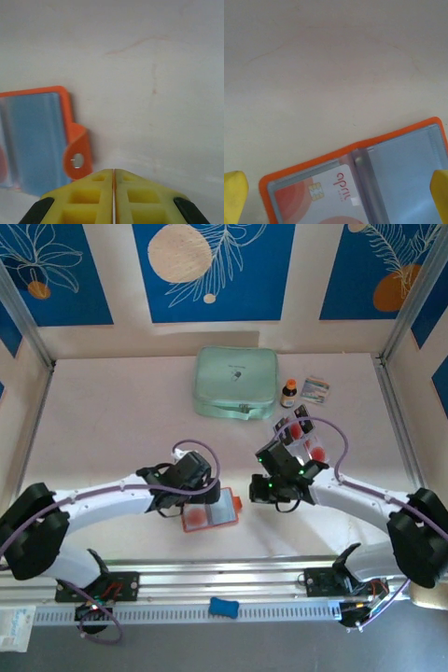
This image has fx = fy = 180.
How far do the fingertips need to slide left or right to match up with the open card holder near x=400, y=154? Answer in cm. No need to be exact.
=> right: 5
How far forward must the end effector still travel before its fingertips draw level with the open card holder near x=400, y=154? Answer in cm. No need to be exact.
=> 4
